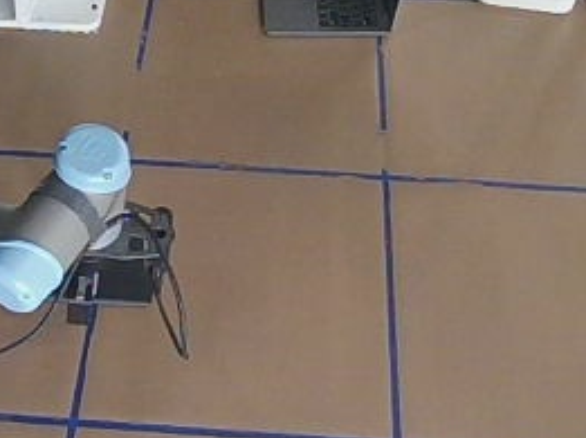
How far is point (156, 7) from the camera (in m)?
1.443
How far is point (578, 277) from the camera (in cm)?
114.2
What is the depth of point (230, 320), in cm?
110.6
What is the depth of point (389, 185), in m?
1.231
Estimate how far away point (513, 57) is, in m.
1.387
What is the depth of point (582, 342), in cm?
108.5
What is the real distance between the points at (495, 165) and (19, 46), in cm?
79.6
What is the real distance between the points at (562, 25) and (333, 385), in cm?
77.8
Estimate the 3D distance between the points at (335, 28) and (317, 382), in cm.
63.2
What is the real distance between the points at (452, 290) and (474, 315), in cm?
4.5
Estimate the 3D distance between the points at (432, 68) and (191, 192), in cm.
46.3
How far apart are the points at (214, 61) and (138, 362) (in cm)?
53.7
